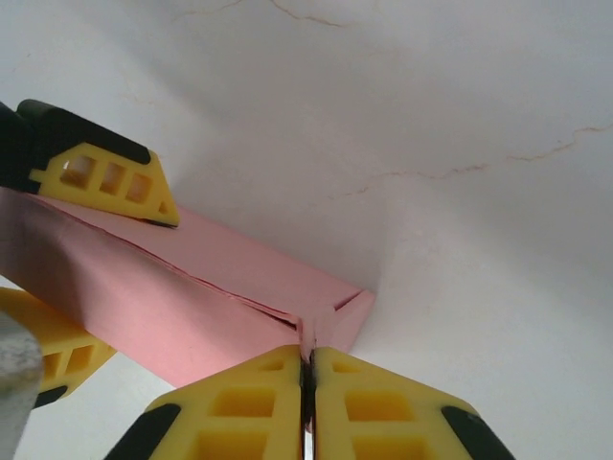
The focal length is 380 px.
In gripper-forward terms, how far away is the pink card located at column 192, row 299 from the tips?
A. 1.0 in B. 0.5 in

A

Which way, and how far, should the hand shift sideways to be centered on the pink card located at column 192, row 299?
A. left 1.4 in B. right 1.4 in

A

